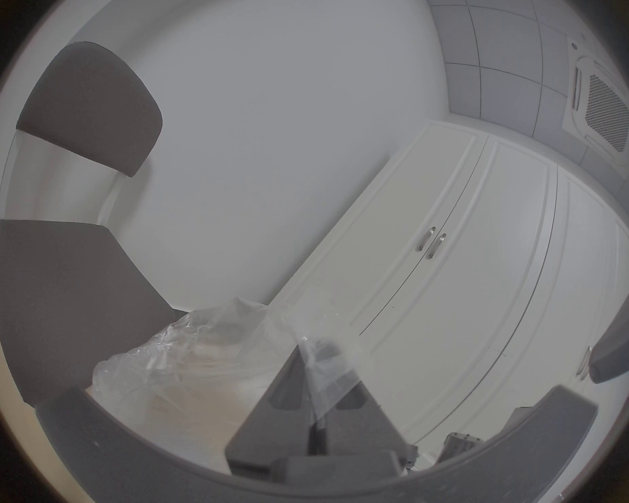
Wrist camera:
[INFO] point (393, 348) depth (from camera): 0.494 metres
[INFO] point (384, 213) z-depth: 0.700 metres
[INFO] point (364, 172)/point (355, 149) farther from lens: Point (364, 172)
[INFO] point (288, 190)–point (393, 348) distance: 0.759 metres
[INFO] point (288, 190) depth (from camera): 0.787 metres
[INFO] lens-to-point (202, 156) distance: 0.502 metres
